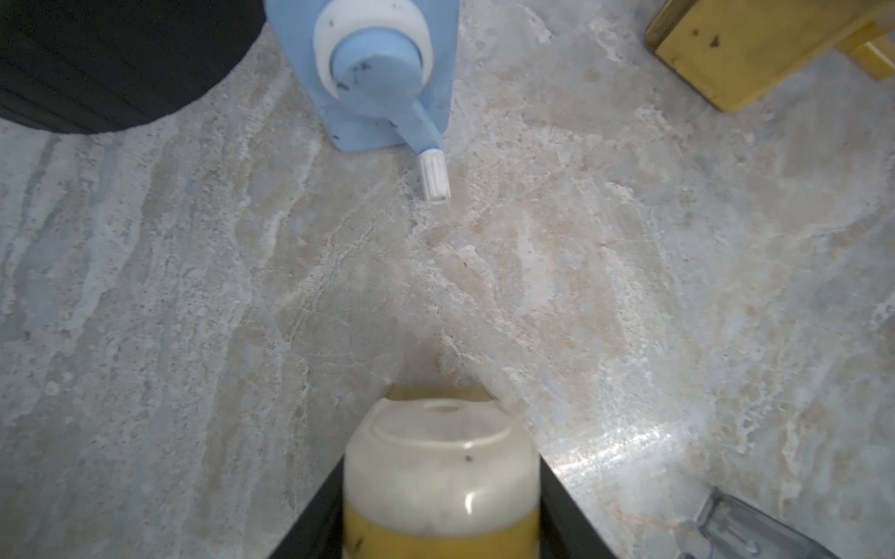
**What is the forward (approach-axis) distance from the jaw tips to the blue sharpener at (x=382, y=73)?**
~4.3 cm

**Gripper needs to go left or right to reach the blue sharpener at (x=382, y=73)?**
left

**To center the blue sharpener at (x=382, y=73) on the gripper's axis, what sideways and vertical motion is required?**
left by 1.7 cm; up by 9.8 cm

